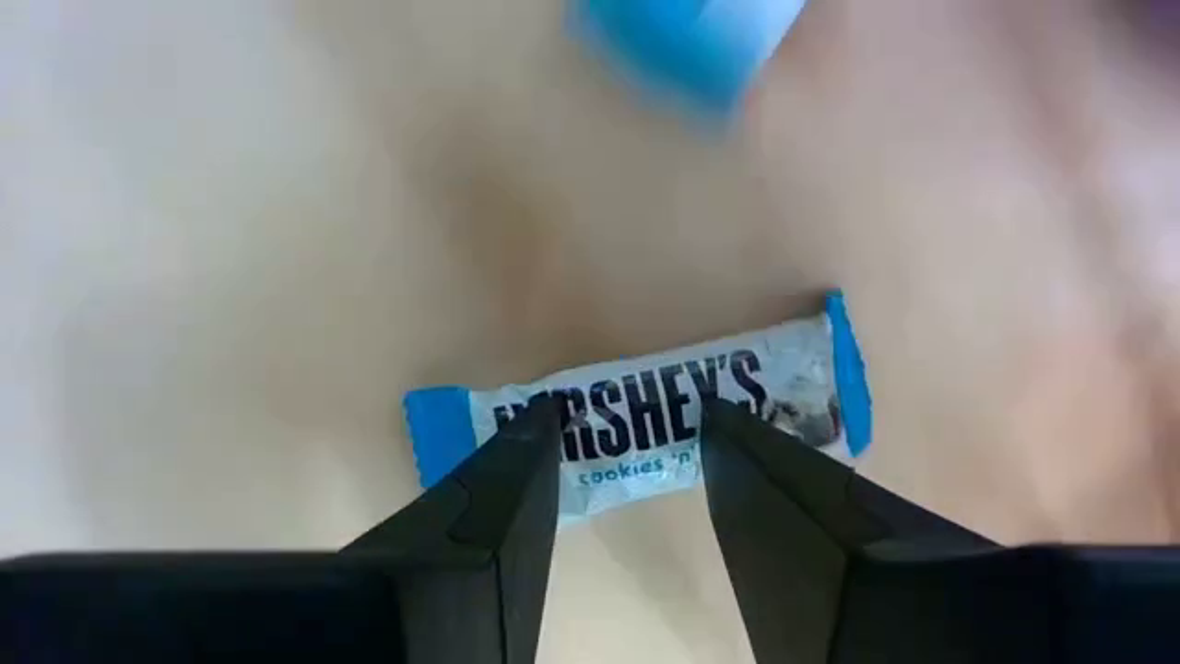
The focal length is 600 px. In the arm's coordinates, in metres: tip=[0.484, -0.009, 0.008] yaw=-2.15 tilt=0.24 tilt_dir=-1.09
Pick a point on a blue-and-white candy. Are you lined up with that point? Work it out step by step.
Blue-and-white candy: pixel (635, 423)
Spot straight below the gripper: (643, 427)
Offset right in the picture ≈ -0.002 m
Offset up in the picture ≈ 0.001 m
Picture right, in the arm's axes = (cos(yaw), sin(yaw)) = (cos(-2.15), sin(-2.15)) = (-0.547, -0.837)
Picture up, in the arm's axes = (-sin(yaw), cos(yaw)) = (0.837, -0.547)
Move = offset right * picture right + offset up * picture up = -0.002 * (-0.547, -0.837) + 0.001 * (0.837, -0.547) = (0.002, 0.001) m
Goal = tip + move = (0.484, -0.009) + (0.002, 0.001) = (0.486, -0.008) m
Length of the move = sqrt(0.002^2 + 0.001^2) = 0.002 m
Lined up (within 0.02 m)? 0.002 < 0.02, so yes
